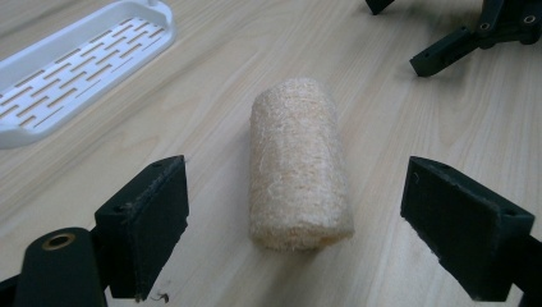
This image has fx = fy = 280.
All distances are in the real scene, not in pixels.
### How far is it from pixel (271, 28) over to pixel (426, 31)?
approx. 147 mm

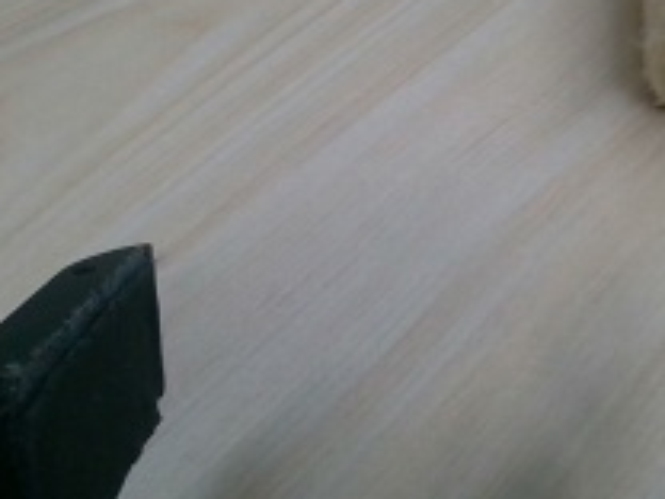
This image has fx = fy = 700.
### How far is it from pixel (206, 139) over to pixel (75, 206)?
approx. 32 mm

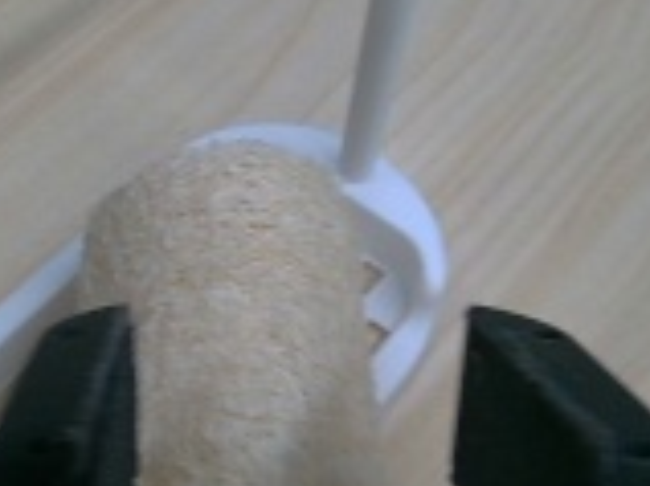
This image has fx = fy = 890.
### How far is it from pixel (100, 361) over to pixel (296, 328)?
approx. 48 mm

